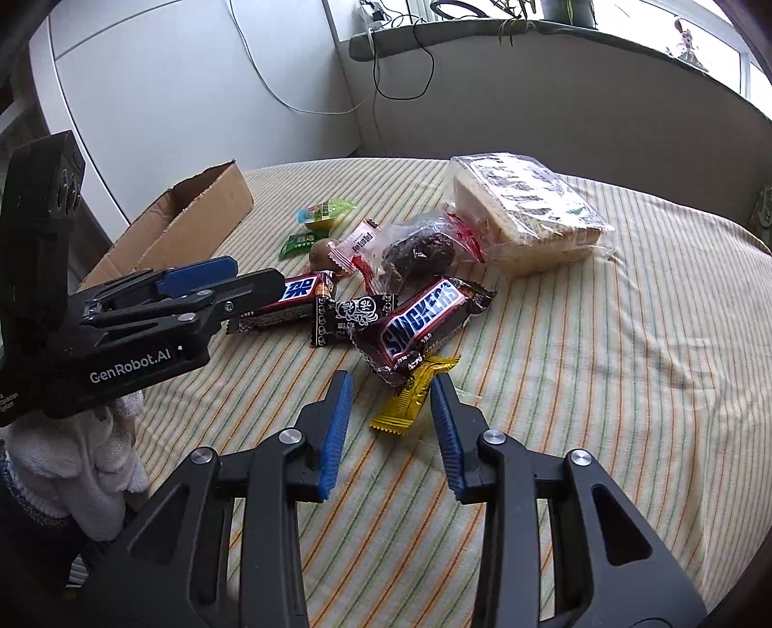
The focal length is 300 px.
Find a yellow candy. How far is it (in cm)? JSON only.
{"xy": [403, 406], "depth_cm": 12.8}
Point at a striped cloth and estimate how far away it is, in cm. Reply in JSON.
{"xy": [636, 356], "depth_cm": 12.1}
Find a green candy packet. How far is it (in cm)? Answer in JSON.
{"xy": [298, 243], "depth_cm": 24.0}
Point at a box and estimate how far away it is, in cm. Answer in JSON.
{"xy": [188, 221], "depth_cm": 23.1}
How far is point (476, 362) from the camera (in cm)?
14.6
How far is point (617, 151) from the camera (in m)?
0.429
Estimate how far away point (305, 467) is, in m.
0.067
